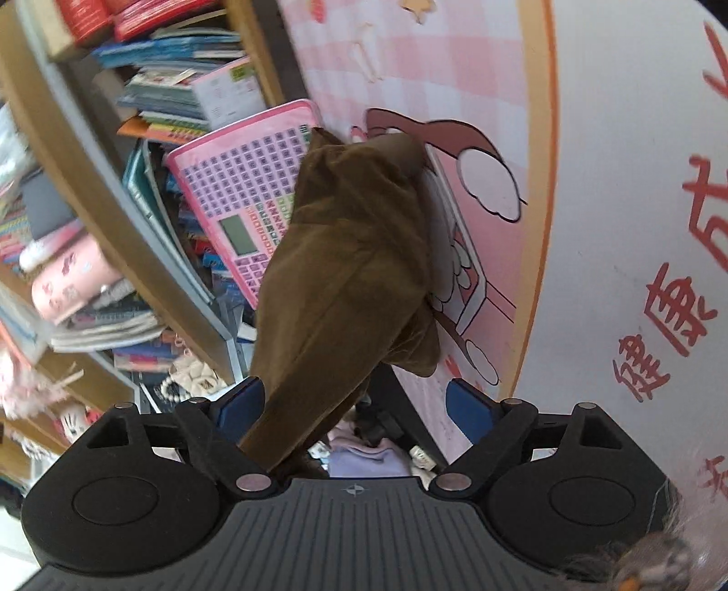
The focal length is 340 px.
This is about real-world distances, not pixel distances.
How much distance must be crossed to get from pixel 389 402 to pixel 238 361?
14.27 inches

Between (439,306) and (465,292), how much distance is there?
2.55 inches

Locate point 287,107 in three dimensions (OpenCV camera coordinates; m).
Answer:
(-0.076, -0.224, 0.338)

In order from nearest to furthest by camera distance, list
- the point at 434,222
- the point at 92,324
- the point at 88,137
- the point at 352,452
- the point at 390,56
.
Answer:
the point at 390,56 < the point at 434,222 < the point at 88,137 < the point at 92,324 < the point at 352,452

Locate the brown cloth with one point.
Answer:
(360,253)

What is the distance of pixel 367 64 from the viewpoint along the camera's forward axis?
18.8 cm

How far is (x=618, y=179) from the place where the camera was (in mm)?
79

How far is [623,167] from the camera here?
75mm

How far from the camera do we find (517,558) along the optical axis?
3.6 cm

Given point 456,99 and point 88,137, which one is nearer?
point 456,99

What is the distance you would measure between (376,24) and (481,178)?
0.114 m

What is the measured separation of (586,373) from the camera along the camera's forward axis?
0.137 meters

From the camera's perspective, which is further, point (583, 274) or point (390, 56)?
point (390, 56)

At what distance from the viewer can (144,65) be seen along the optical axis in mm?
295

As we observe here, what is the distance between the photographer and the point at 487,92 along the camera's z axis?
4.48 inches

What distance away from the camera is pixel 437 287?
285 mm

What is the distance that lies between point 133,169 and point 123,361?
39.7 cm

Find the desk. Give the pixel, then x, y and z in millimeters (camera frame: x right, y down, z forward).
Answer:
(614, 204), at (87, -33, 85)

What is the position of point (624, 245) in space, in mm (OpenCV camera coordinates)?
(93, -20, 88)
